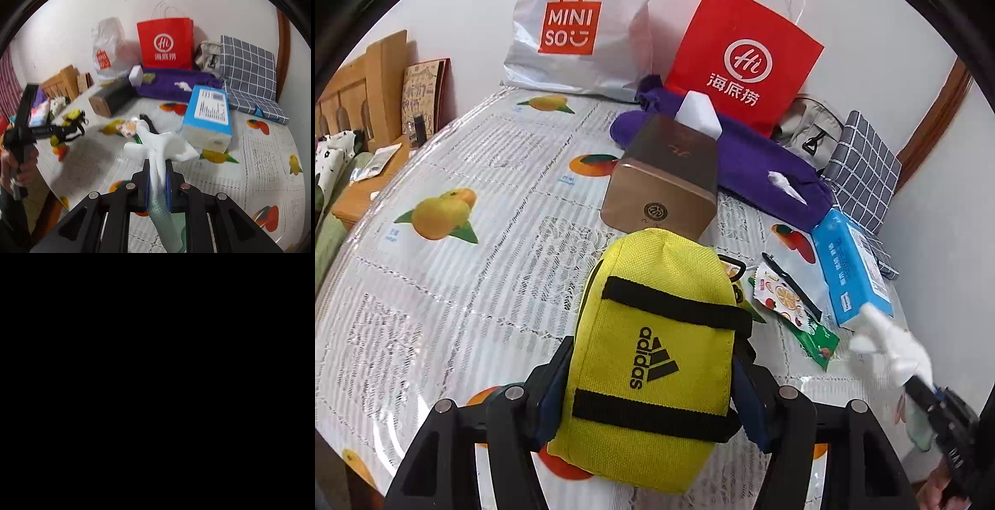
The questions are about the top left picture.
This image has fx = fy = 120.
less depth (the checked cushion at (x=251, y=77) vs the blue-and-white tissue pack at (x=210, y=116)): blue-and-white tissue pack
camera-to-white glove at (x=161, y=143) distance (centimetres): 11.2
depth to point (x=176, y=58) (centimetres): 43.5
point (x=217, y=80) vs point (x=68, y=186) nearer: point (x=68, y=186)
